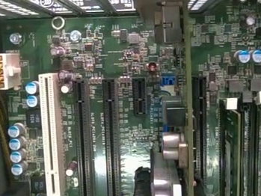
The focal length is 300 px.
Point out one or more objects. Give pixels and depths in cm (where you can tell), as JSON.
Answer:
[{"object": "gpu", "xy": [174, 129]}, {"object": "green motherboard", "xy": [104, 53], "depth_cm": 20.4}]

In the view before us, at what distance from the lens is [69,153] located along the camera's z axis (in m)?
0.21

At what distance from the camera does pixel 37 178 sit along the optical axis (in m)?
0.22

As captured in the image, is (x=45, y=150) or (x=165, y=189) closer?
(x=165, y=189)

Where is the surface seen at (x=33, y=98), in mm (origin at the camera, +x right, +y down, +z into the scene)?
(-65, 0, 204)

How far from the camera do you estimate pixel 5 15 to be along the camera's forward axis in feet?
0.61

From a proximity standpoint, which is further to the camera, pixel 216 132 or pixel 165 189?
pixel 216 132

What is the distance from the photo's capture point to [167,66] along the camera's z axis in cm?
20.3

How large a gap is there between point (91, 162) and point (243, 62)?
126 mm

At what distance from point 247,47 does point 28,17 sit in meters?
0.15

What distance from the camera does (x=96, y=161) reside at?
0.21m

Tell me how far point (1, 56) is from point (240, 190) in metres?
0.18

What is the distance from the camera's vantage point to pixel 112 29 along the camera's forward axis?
20.2 centimetres

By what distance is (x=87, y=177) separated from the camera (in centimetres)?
21.4

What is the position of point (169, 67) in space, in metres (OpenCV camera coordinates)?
(0.027, -0.021, 0.203)

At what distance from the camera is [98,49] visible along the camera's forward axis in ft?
0.67

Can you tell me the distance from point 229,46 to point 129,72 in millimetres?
72
